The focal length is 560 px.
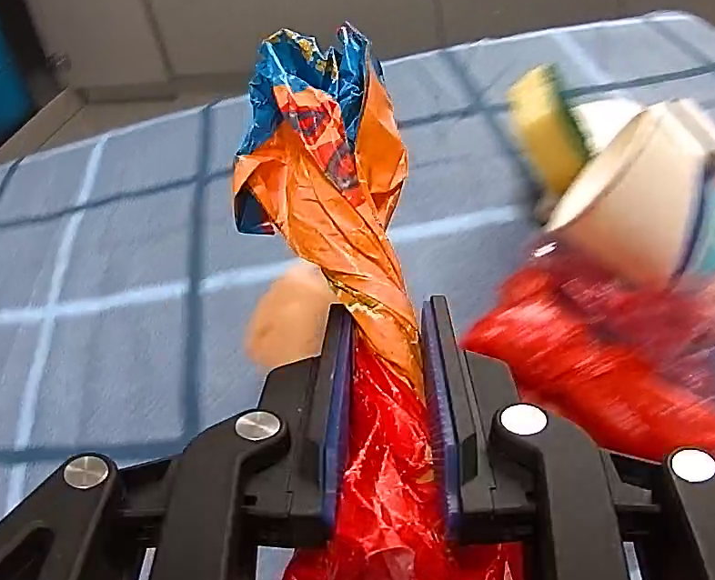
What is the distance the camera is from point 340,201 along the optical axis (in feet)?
0.411

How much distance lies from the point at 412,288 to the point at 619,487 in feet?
0.718

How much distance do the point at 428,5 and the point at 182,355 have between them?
1.129 meters

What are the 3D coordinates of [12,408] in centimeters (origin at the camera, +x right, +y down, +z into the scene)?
(-19.8, 7.8, 27.8)

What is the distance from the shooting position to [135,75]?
1.560 m

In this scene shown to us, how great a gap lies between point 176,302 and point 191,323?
20 mm

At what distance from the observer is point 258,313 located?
228 millimetres

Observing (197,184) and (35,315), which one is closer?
(35,315)

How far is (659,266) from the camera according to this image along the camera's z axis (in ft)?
0.689

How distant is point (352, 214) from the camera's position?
12.5 centimetres

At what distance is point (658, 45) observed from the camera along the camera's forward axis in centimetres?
40.8

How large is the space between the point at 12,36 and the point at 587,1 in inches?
68.78

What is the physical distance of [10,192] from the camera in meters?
0.434

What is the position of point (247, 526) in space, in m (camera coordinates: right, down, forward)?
(-0.014, 0.032, 0.069)

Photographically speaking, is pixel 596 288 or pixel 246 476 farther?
pixel 596 288

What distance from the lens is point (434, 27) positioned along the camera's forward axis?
3.921 ft

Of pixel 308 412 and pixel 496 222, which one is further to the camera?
pixel 496 222

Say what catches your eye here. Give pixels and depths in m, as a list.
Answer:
- yellow-green sponge [547,127]: 0.254 m
- blue checked table [24,236]: 0.384 m
